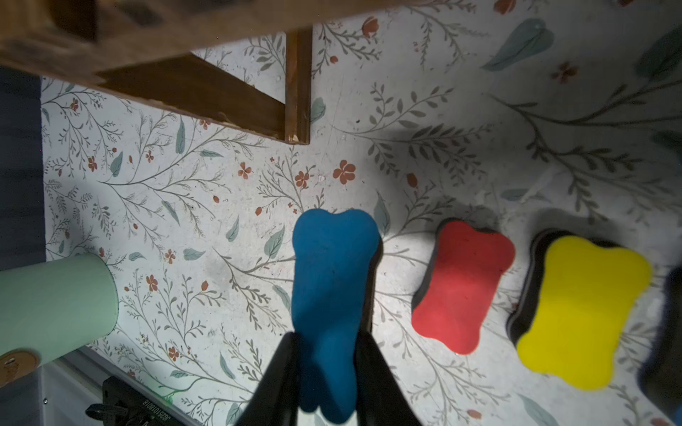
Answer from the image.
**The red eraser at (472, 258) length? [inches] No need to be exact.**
About 3 in.

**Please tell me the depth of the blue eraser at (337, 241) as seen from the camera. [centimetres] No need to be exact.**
About 10 cm.

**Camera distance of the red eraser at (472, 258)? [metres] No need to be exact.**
About 0.14 m.

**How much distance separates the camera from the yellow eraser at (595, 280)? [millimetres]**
About 118 mm.

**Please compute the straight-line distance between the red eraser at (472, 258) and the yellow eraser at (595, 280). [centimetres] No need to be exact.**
About 5 cm.

